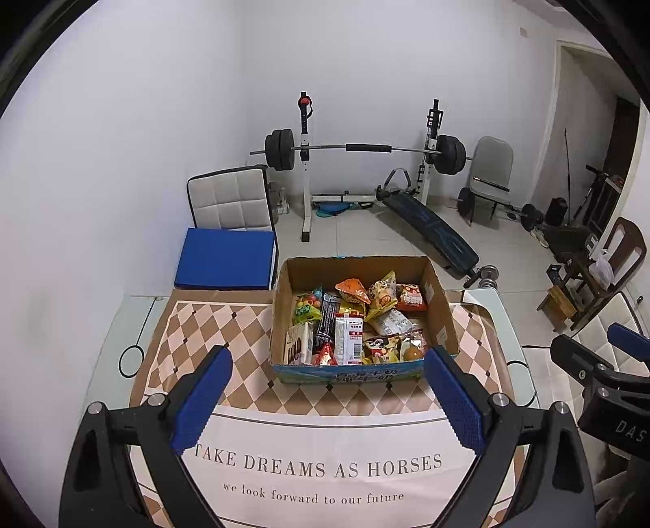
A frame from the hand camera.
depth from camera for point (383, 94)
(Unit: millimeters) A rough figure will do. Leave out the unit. 1547
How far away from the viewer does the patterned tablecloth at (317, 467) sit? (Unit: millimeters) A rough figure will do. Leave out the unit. 343
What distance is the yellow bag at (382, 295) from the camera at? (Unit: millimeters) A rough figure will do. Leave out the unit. 513
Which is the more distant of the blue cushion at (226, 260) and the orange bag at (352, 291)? blue cushion
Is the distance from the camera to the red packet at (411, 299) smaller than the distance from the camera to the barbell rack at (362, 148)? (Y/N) Y.
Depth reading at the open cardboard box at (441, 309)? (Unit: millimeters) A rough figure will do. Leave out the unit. 469
